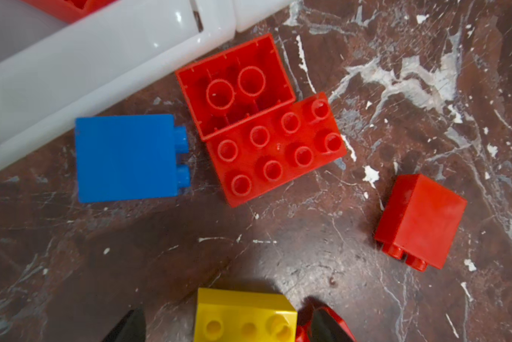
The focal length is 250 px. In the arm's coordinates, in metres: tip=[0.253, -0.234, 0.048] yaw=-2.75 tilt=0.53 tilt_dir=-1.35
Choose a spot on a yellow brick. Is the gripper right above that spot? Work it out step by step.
Yellow brick: at (243, 336)
Spot straight below the gripper: (219, 295)
Gap right in the picture ≈ 0.011 m
Gap up in the picture ≈ -0.016 m
Picture right, in the arm's axes = (cos(yaw), sin(yaw)) = (cos(-2.75), sin(-2.75)) = (-0.924, -0.382)
Picture up, in the arm's axes = (-sin(yaw), cos(yaw)) = (0.382, -0.924)
Move = gap right · picture right + gap up · picture up = 0.011 · (-0.924, -0.382) + (-0.016) · (0.382, -0.924) = (-0.016, 0.011) m
Goal = tip + move = (0.253, -0.234) + (-0.016, 0.011) = (0.237, -0.223) m
Length of the move = √((-0.016)² + 0.011²) = 0.019 m
Lined up (within 0.02 m)? 0.019 < 0.02, so yes
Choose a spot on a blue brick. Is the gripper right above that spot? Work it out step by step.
Blue brick: at (126, 157)
Spot straight below the gripper: (219, 295)
Gap right in the picture ≈ -0.039 m
Gap up in the picture ≈ 0.059 m
Picture right, in the arm's axes = (cos(yaw), sin(yaw)) = (cos(-2.75), sin(-2.75)) = (-0.924, -0.382)
Picture up, in the arm's axes = (-sin(yaw), cos(yaw)) = (0.382, -0.924)
Move = gap right · picture right + gap up · picture up = -0.039 · (-0.924, -0.382) + 0.059 · (0.382, -0.924) = (0.059, -0.040) m
Goal = tip + move = (0.253, -0.234) + (0.059, -0.040) = (0.312, -0.274) m
Length of the move = √(0.059² + (-0.040)²) = 0.071 m
Lined up (within 0.02 m)? 0.071 ≥ 0.02, so no
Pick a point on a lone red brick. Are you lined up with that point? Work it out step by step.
Lone red brick: at (419, 217)
Spot straight below the gripper: (219, 295)
Gap right in the picture ≈ 0.105 m
Gap up in the picture ≈ 0.034 m
Picture right, in the arm's axes = (cos(yaw), sin(yaw)) = (cos(-2.75), sin(-2.75)) = (-0.924, -0.382)
Picture up, in the arm's axes = (-sin(yaw), cos(yaw)) = (0.382, -0.924)
Move = gap right · picture right + gap up · picture up = 0.105 · (-0.924, -0.382) + 0.034 · (0.382, -0.924) = (-0.084, -0.072) m
Goal = tip + move = (0.253, -0.234) + (-0.084, -0.072) = (0.169, -0.306) m
Length of the move = √((-0.084)² + (-0.072)²) = 0.111 m
Lined up (within 0.02 m)? 0.111 ≥ 0.02, so no
